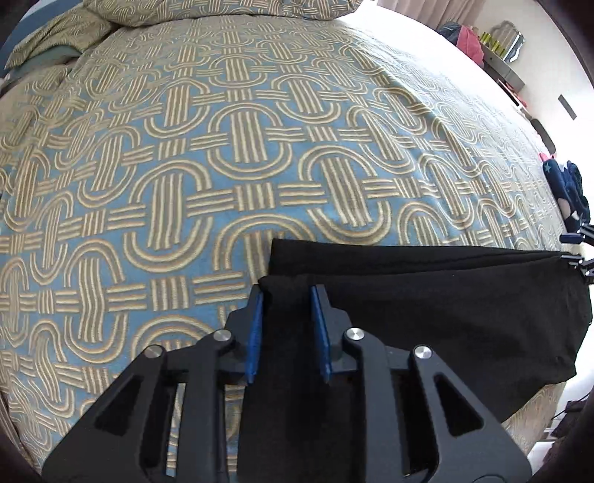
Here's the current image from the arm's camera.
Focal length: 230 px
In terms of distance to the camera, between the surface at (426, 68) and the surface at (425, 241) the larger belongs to the surface at (426, 68).
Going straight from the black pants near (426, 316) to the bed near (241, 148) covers 16.4 cm.
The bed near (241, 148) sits 14.1 cm from the camera.
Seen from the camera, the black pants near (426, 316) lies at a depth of 12.1 cm.
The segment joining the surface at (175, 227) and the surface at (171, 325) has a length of 5.2 cm.
